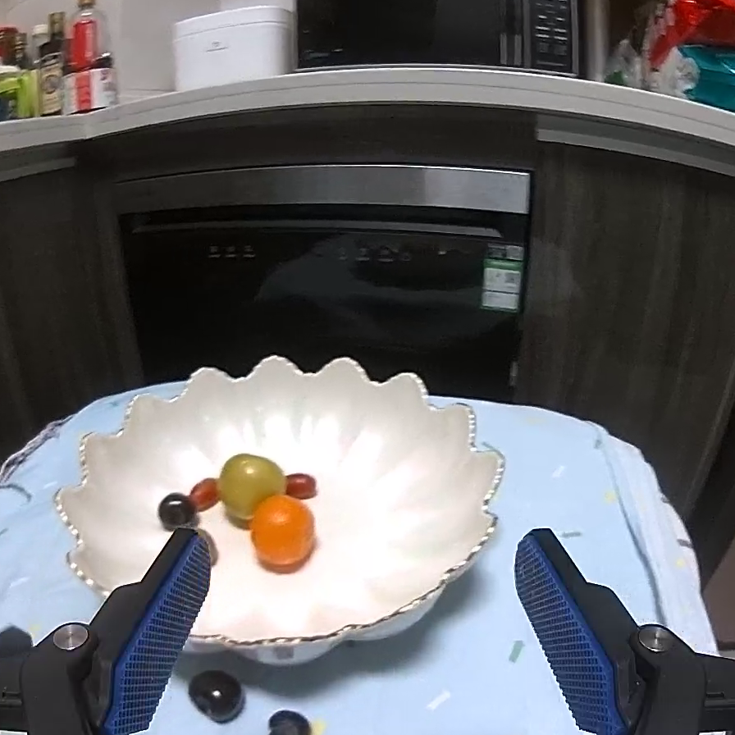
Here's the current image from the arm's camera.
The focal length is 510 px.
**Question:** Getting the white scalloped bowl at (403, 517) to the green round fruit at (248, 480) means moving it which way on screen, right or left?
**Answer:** left

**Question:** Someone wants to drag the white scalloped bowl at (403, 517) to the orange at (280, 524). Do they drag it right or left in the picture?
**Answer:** left

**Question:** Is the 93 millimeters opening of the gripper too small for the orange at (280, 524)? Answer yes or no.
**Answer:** no

